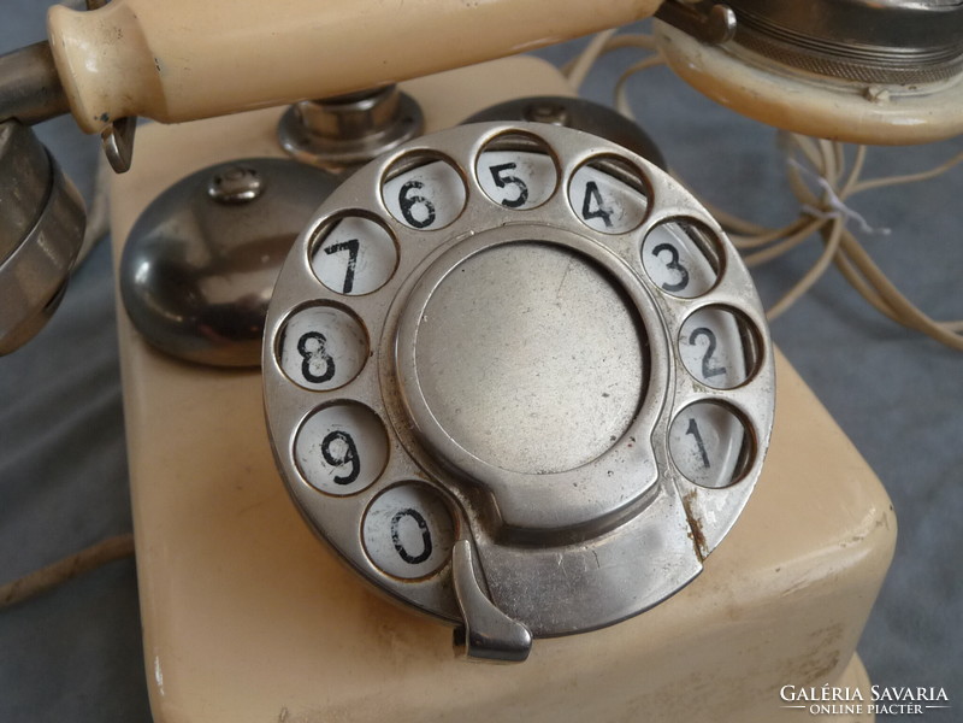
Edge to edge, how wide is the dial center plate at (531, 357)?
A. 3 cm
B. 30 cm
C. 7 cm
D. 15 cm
A. 3 cm
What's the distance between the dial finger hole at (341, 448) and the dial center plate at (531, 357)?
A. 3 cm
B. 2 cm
A. 3 cm
